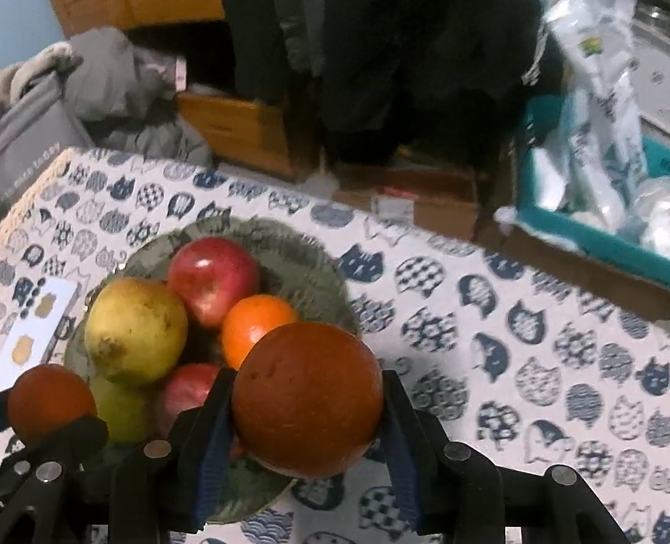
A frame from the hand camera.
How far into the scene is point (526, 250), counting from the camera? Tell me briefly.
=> It's roughly 42.9cm from the lens.
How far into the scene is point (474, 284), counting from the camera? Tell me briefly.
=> It's roughly 28.2cm from the lens.
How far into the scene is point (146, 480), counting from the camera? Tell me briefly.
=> It's roughly 5.9cm from the lens.
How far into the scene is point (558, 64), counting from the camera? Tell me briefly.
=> It's roughly 45.3cm from the lens.
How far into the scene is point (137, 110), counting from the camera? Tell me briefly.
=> It's roughly 67.5cm from the lens.
